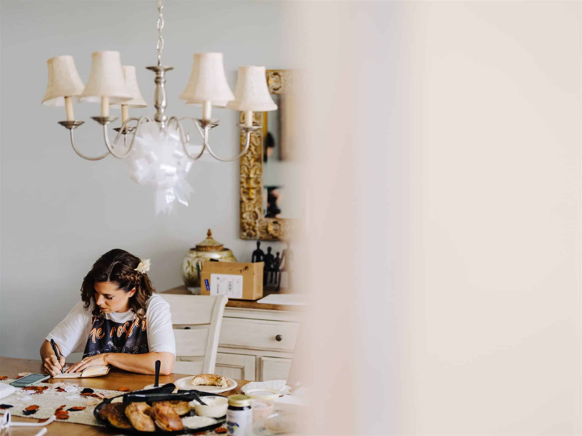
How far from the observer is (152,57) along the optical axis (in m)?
3.18

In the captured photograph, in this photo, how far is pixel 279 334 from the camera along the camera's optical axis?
2.44m

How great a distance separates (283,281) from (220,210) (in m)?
0.56

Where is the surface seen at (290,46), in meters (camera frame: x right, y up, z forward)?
(0.00, 0.09, 0.29)

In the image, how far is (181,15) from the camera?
10.1ft

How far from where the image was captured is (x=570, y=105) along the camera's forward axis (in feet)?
0.79

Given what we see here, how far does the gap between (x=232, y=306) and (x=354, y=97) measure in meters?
2.30

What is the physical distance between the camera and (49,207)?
3385 mm

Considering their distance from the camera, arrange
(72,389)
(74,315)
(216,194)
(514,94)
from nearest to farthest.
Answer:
(514,94) < (72,389) < (74,315) < (216,194)

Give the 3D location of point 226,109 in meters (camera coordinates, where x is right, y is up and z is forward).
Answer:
(-0.36, 0.60, 3.01)

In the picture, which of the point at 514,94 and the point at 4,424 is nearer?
the point at 514,94

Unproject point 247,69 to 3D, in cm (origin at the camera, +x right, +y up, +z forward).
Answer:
(-12, 40, 144)

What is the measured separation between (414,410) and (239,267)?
2.34 metres

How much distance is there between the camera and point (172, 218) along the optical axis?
313 cm

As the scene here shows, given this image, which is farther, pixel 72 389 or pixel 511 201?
pixel 72 389

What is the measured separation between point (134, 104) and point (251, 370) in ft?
4.61

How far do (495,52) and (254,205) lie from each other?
9.06 feet

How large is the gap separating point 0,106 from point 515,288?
378cm

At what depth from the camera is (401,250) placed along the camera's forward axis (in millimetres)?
273

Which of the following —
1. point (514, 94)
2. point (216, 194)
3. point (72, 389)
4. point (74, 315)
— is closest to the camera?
point (514, 94)

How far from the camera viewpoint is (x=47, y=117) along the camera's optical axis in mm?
3334

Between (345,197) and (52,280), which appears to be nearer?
(345,197)

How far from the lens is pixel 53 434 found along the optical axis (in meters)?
1.23
